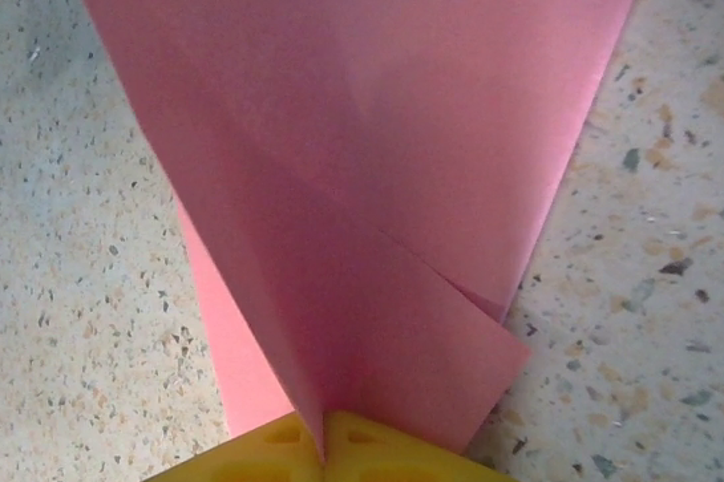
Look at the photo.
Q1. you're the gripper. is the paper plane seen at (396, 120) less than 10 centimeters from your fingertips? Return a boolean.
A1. true

